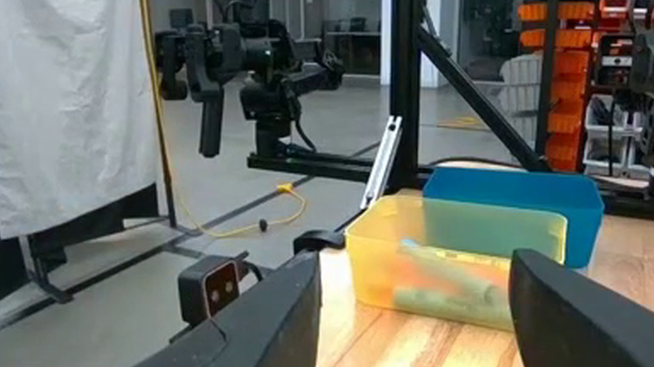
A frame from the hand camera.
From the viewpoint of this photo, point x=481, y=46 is 16.8 ft away.
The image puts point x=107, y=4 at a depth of 8.1 ft.
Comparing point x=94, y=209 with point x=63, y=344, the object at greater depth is point x=94, y=209.
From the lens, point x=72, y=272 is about 8.0 ft away.
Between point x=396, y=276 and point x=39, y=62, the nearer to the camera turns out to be point x=396, y=276.
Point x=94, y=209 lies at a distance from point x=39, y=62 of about 2.3 ft.
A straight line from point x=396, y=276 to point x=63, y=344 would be 5.8 ft long.
